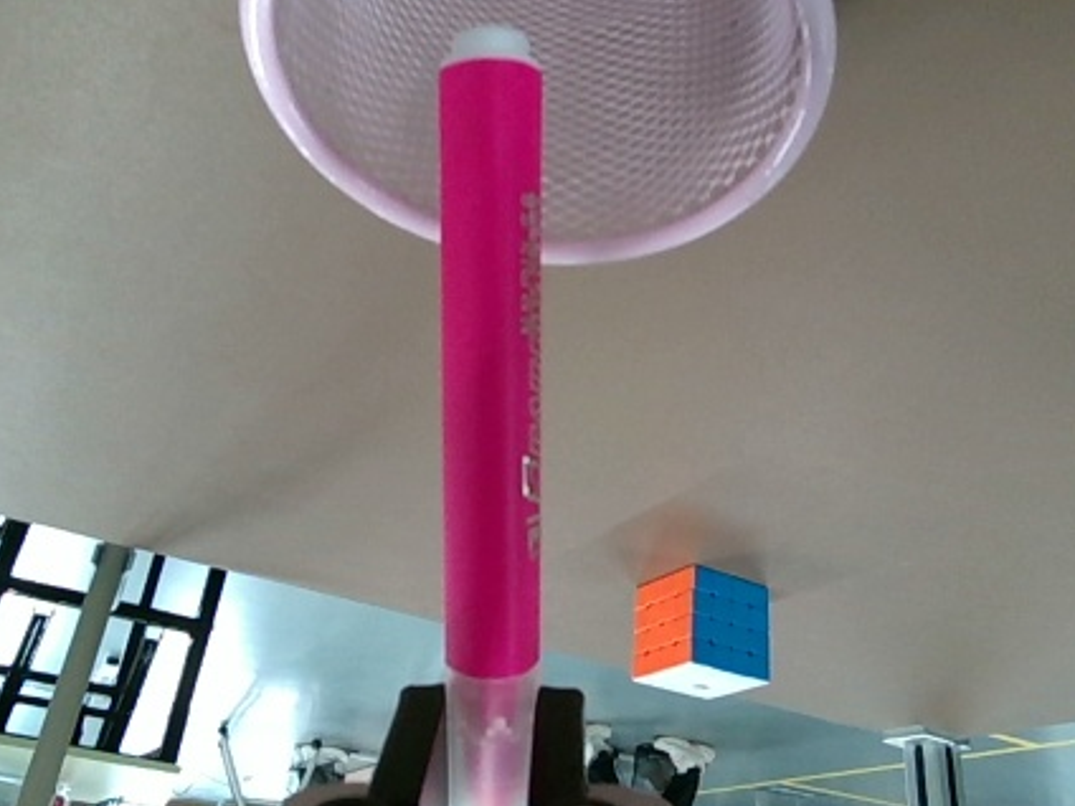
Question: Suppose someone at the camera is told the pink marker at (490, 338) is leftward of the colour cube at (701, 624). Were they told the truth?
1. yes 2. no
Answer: 1

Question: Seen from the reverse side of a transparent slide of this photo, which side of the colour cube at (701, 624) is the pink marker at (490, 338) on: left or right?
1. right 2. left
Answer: 1

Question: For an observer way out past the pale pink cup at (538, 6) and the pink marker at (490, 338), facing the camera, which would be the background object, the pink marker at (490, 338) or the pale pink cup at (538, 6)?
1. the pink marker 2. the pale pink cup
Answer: 1

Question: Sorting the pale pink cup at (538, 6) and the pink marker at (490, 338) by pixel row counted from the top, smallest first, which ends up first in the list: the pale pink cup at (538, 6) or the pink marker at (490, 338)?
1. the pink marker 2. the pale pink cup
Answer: 2

